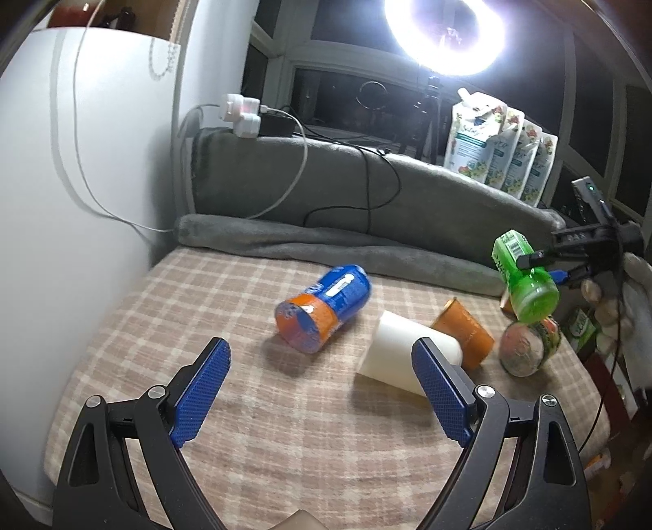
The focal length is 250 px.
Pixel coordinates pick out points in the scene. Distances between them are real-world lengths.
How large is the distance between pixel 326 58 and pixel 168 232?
974 millimetres

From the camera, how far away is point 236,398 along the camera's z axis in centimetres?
20.6

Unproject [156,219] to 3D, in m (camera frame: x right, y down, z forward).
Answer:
(-0.313, -0.098, 0.394)

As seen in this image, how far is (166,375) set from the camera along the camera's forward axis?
0.672 feet

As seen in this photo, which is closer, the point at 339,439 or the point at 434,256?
the point at 339,439

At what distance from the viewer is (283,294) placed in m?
0.35

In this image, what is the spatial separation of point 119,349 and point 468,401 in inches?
12.67

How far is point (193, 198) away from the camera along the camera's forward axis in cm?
42.2

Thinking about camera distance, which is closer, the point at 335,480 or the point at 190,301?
the point at 335,480

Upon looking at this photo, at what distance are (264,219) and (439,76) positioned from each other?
468 mm

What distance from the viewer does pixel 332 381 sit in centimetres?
24.5

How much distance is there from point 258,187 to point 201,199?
0.395ft

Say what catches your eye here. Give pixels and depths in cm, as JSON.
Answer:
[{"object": "grey blanket roll", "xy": [326, 245], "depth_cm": 42.2}, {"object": "white cup", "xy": [404, 355], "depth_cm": 21.3}, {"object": "green printed cup", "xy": [530, 351], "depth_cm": 23.5}, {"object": "orange cup", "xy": [465, 334], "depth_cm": 25.7}, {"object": "blue-and-orange cup", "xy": [322, 314], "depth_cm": 24.9}]

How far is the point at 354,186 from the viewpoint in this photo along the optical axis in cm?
39.6

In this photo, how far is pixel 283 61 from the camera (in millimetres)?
797

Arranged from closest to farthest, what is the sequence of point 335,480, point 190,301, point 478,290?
point 335,480
point 190,301
point 478,290

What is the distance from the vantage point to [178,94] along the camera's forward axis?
0.32m

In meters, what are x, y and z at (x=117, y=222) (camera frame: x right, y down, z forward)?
(-0.317, -0.076, 0.288)
